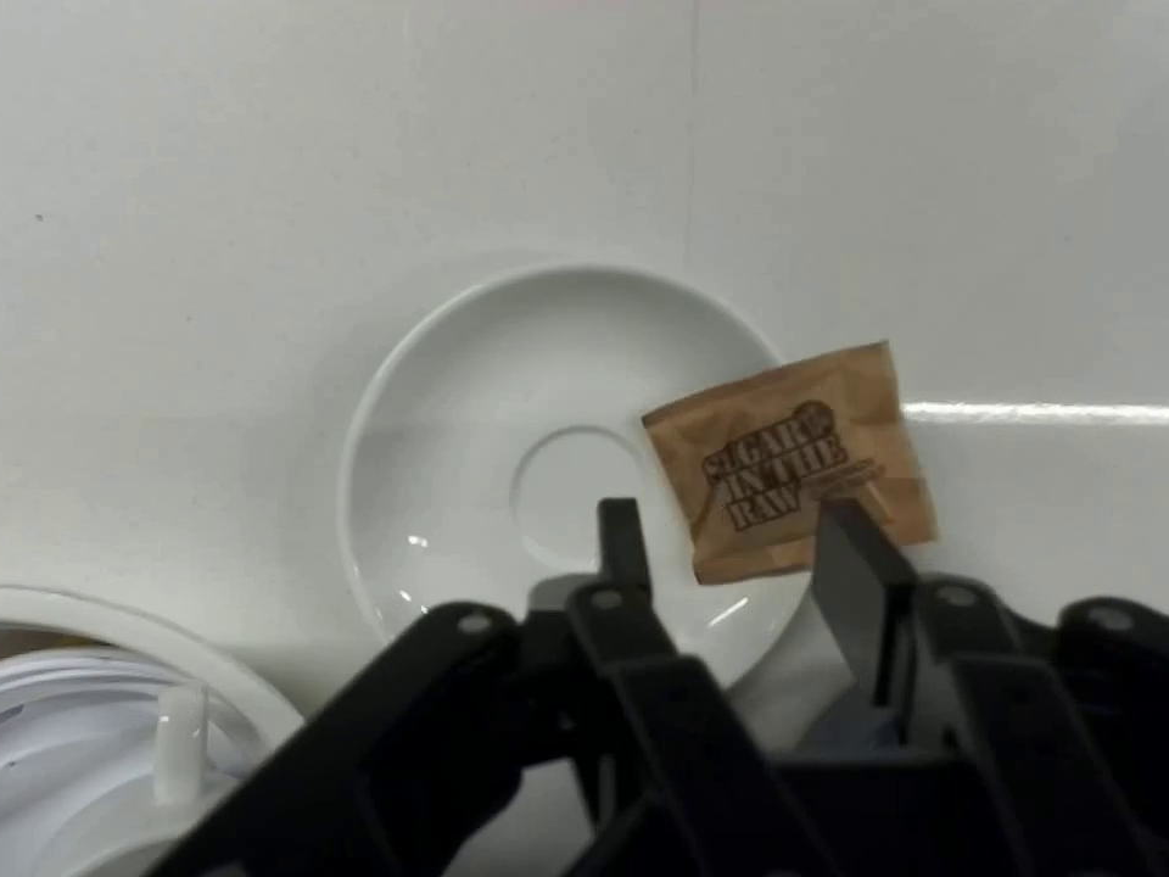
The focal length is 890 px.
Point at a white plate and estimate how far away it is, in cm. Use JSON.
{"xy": [469, 403], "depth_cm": 22.9}
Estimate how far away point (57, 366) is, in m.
0.223
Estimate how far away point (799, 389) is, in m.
0.234
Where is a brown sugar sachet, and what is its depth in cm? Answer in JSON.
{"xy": [799, 462], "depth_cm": 23.5}
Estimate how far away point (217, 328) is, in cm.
22.6
